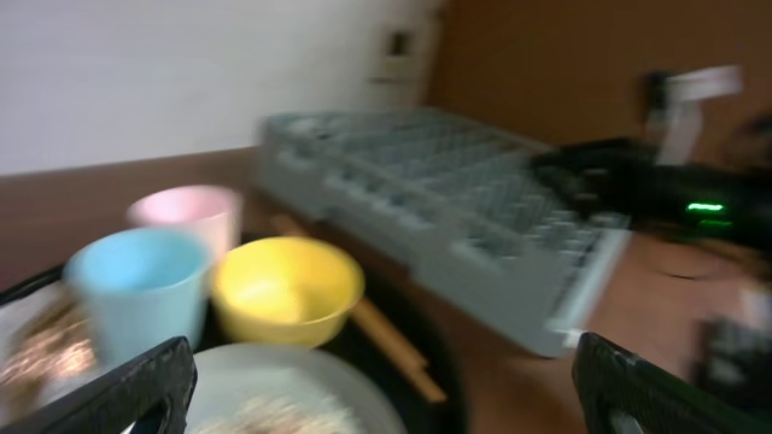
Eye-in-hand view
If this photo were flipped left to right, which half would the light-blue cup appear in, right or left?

Right.

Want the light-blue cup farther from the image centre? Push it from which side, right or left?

Right.

